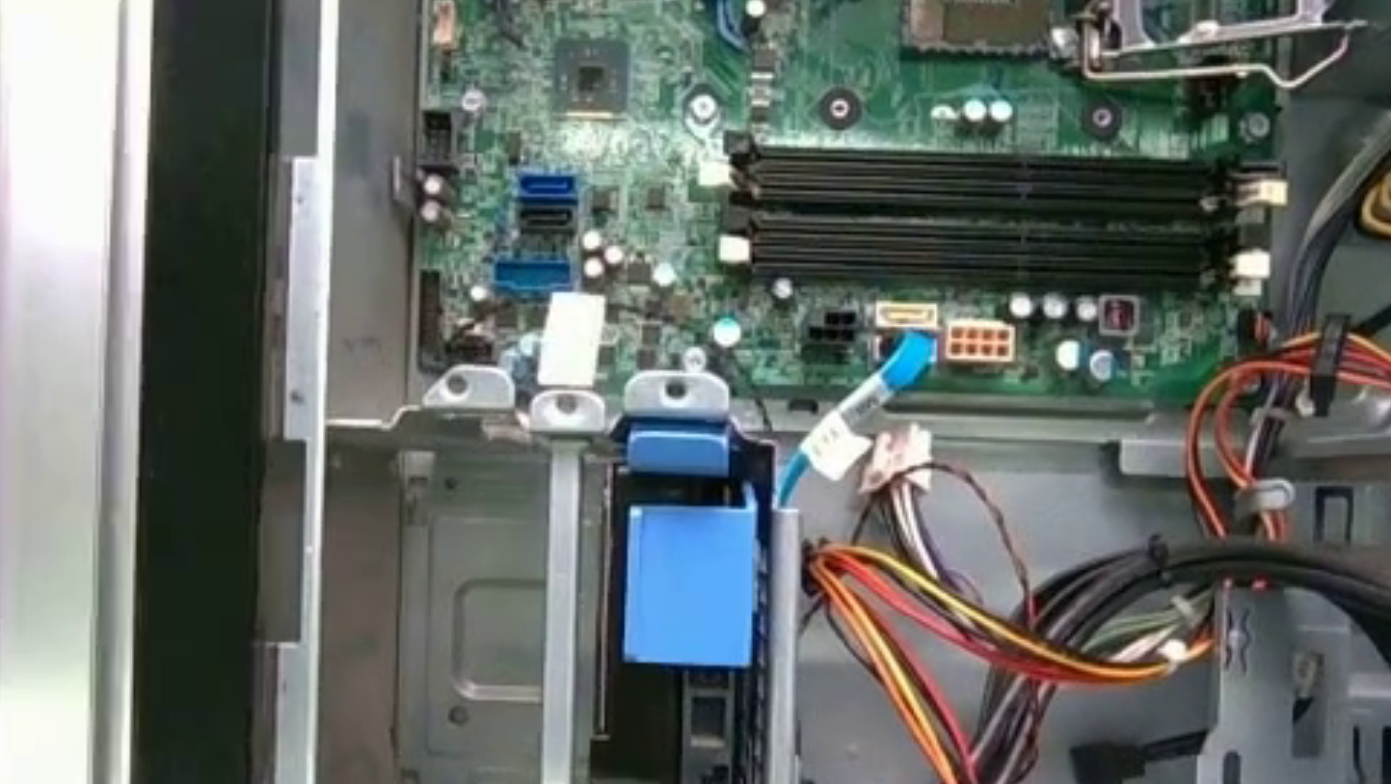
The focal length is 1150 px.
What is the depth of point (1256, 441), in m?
0.309
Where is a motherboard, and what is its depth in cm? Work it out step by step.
Position in the image: (764, 88)
Endpoints: (422, 79), (1278, 95)
Size in the image = sqrt((1278 - 422)^2 + (95 - 79)^2) = 856 px
True size: about 24.2 cm
Distance from the camera = focal length * true size / size in the image = 1150 * 24.2 / 856 = 32.5 cm
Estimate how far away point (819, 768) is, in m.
0.340
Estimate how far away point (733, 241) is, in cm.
30.4
